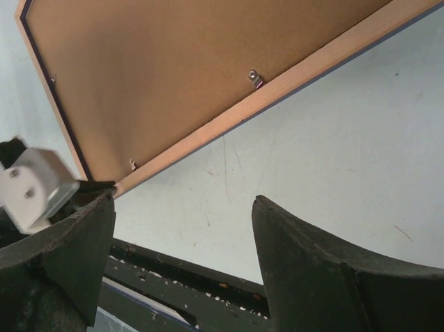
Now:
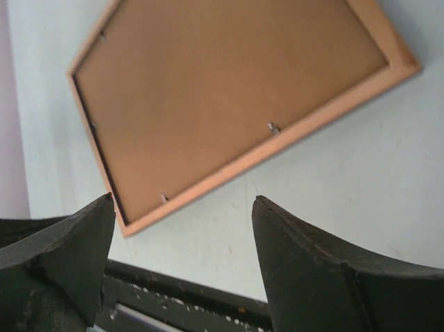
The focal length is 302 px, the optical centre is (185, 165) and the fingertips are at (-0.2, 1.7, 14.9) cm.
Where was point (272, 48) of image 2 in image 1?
out of view
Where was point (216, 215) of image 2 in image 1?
[191, 183]
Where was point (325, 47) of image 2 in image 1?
out of view
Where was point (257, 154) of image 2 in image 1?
[236, 112]
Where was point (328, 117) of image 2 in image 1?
[327, 62]
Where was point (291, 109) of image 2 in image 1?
[278, 53]
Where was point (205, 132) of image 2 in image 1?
[175, 86]
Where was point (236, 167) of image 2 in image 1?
[212, 129]
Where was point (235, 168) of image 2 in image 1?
[211, 130]
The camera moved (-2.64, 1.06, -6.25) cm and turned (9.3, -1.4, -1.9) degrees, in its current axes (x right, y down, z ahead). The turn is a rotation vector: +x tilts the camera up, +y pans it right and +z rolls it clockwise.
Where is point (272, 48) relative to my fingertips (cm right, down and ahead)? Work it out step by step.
In image 1: out of view, so can't triangulate
Depth by eye ~ 31.6 cm
Right of the camera ~ 9.1 cm
Down from the camera ~ -12.4 cm
From the fingertips = (right, down, depth) - fingertips = (9.1, -12.4, 31.6) - (-0.2, 1.7, 14.9) = (9.3, -14.1, 16.7) cm
Is that point where the fingertips would close? no
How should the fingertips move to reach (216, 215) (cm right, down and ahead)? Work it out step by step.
In image 1: (191, 183)
Lens distortion: small
Without the rotation = (191, 183) rotated by (-9.3, 1.4, 1.9) degrees = (197, 233)
Shift in x = 197 - 216 = -19 px
Pixels from centre = 197 - 185 = 12 px
Depth = (focal length * move right - pixels from centre * move ahead) / shift = (302 * (-2.64) - 12 * (-6.25)) / (-19) = (-797.28 - (-75)) / (-19) = -722.28 / (-19) = 38.0 cm
Right of the camera = (x - centre x) * depth / focal length = (216 - 185) * 38.0 / 302 = 3.9 cm
Down from the camera = (y - centre y) * depth / focal length = (215 - 165) * 38.0 / 302 = 6.3 cm
From the fingertips = (right, down, depth) - fingertips = (3.9, 6.3, 38.0) - (-0.2, 1.7, 14.9) = (4.1, 4.6, 23.1) cm
Is that point where the fingertips would close? no
